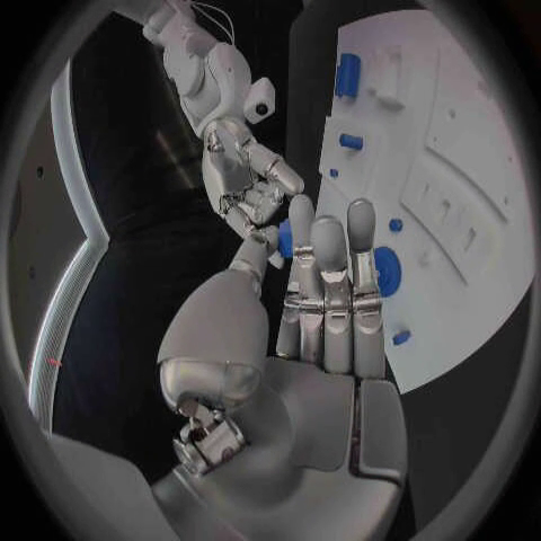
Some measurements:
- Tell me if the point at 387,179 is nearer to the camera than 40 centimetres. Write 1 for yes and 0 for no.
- 1
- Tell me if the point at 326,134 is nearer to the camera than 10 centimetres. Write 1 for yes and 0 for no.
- 0
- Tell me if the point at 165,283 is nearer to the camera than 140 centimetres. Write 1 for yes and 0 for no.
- 1
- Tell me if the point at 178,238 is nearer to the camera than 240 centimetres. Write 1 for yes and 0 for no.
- 1
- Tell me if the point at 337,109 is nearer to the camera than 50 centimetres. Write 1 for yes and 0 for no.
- 1
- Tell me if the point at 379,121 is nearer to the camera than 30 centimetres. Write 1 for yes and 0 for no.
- 1
